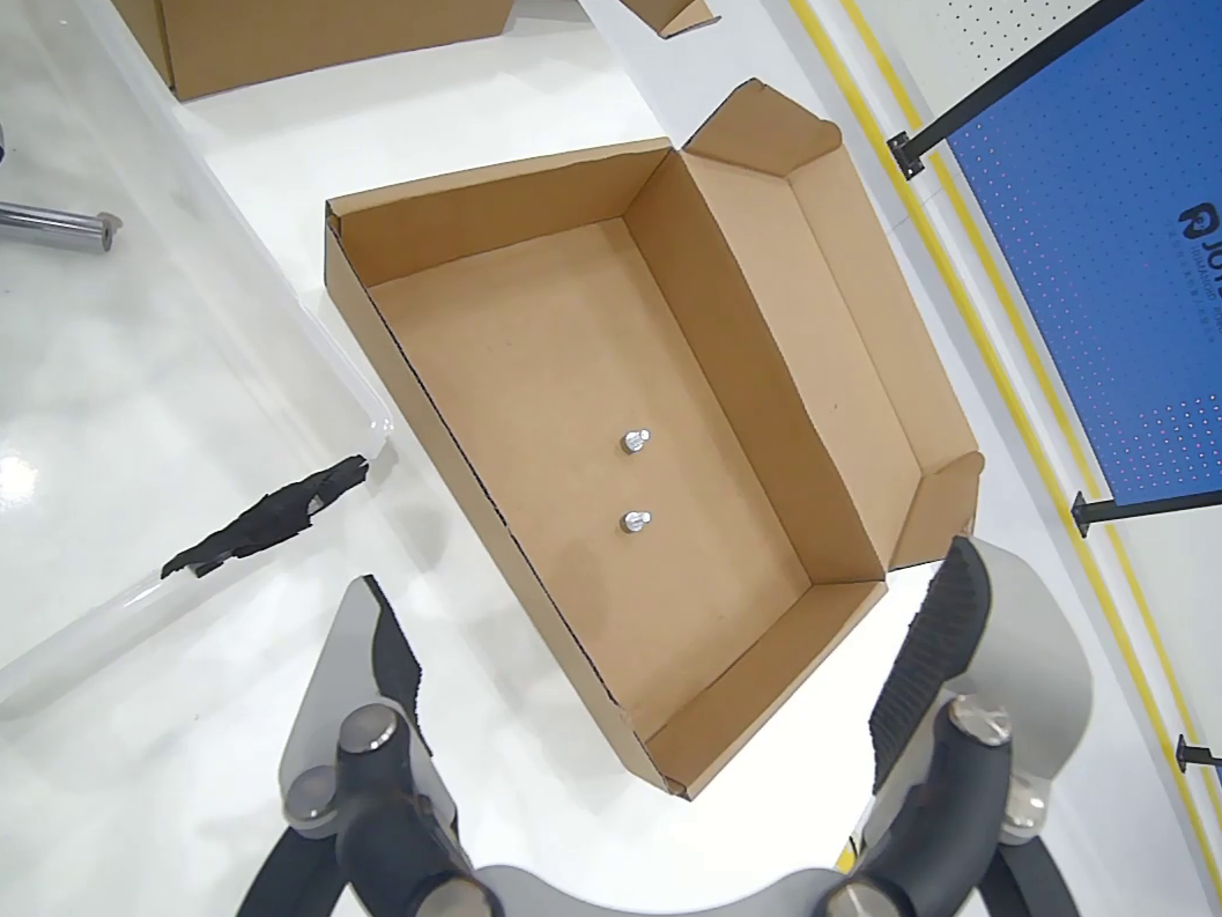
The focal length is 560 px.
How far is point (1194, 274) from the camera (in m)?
1.427
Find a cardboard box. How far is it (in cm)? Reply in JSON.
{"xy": [720, 296], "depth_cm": 37.4}
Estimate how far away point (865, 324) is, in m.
0.522
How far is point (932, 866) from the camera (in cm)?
6.1
